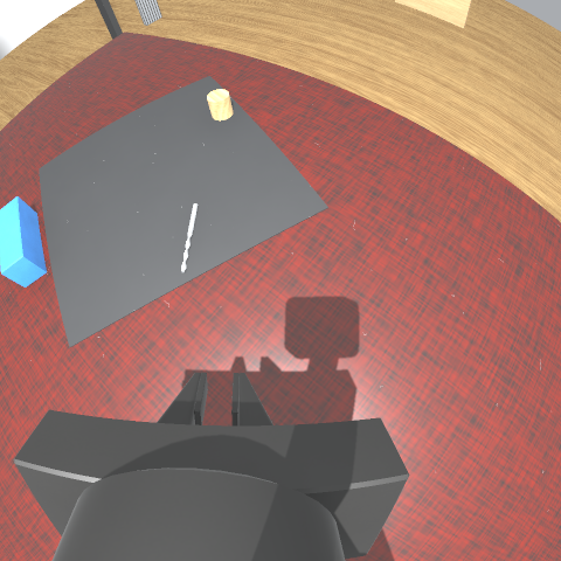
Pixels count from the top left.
Measure how far the block at (x=20, y=243) is from the gripper's fingertips. Give it in centimeters.
26.2 centimeters.
The cylinder at (x=220, y=104): left or right of the hand?
Left.
How much approach distance remains between the fingertips and the drill bit at (x=188, y=235) (centimeters)?
16.7 centimeters.
